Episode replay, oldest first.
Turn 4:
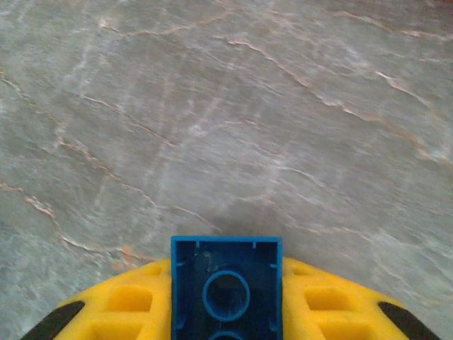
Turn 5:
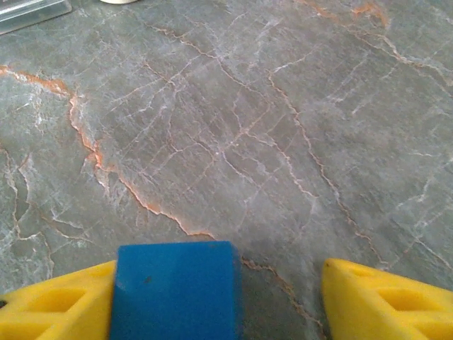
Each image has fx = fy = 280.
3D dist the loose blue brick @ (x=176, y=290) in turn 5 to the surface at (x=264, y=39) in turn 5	119 mm.
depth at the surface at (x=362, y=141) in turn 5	113 mm.
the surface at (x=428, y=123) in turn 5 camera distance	112 mm.
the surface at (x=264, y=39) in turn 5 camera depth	136 mm.
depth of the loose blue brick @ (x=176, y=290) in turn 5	73 mm.
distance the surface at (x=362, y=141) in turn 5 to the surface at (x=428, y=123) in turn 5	29 mm.
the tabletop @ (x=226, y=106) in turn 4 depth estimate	114 mm.
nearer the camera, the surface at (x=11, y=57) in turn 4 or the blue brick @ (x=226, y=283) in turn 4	The blue brick @ (x=226, y=283) in turn 4.
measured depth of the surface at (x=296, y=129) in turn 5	118 mm.
